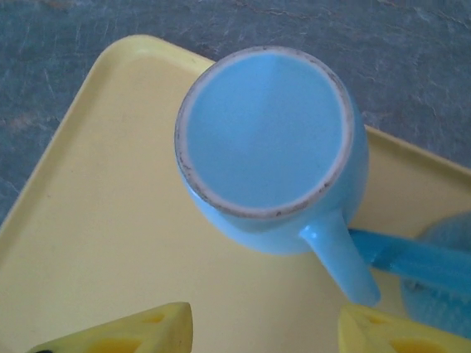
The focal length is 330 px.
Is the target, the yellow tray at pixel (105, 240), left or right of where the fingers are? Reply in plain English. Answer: Relative to the end effector, the yellow tray at pixel (105, 240) falls on the left.
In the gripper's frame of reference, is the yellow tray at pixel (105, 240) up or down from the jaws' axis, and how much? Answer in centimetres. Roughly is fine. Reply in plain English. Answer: The gripper's vertical error to the yellow tray at pixel (105, 240), expressed in its own frame, is 5 cm down.
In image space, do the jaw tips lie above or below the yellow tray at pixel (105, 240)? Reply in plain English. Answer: The jaw tips appear below the yellow tray at pixel (105, 240) in the image.
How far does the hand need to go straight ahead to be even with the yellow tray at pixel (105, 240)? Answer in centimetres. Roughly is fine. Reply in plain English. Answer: Counting only the direction the gripper points, the yellow tray at pixel (105, 240) is ahead of the jaw tips by 11 cm.
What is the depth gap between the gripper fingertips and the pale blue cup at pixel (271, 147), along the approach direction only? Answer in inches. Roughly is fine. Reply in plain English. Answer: Measured along the approach axis, the fingertips are short of the pale blue cup at pixel (271, 147) by 1 in.
